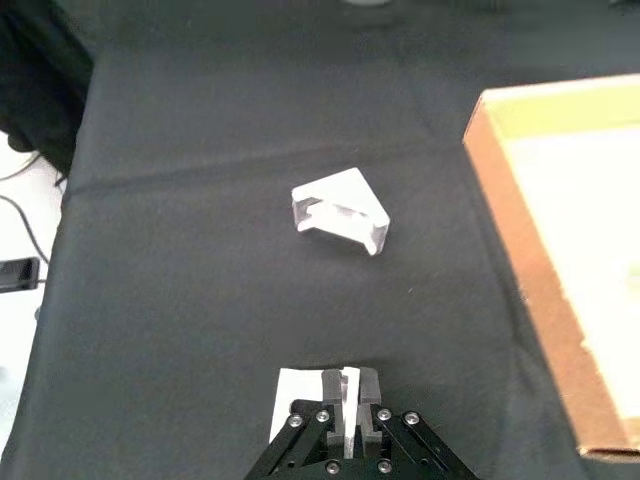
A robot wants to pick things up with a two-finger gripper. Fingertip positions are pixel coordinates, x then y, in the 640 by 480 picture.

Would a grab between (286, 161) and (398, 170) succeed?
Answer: No

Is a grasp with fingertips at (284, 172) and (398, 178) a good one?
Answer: No

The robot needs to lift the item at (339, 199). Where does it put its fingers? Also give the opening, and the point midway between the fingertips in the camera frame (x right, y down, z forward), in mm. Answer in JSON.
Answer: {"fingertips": [[276, 227], [399, 233]], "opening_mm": 73, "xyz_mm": [11, -6, 234]}

